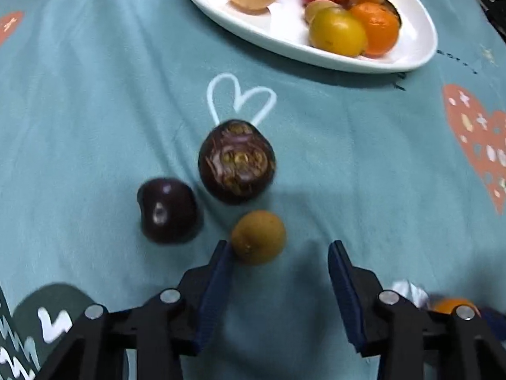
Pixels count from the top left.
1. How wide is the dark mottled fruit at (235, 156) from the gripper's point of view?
approximately 3.9 cm
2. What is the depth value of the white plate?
approximately 18.2 cm
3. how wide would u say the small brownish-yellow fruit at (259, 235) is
approximately 2.6 cm
